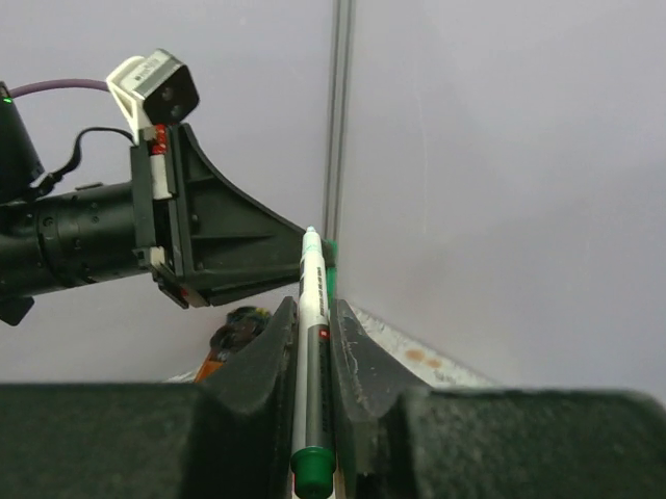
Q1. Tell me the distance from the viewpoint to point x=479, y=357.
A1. Roughly 83.9 centimeters

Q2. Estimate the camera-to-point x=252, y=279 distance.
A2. Roughly 24.6 centimeters

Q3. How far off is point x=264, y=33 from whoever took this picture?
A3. Roughly 75.8 centimeters

